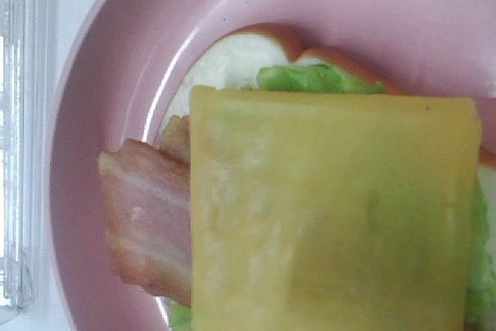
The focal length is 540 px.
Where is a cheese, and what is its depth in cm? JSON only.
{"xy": [332, 199], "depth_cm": 14.1}
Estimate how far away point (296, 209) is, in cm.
14.6
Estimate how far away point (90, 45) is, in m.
0.180
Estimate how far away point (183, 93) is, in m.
0.179
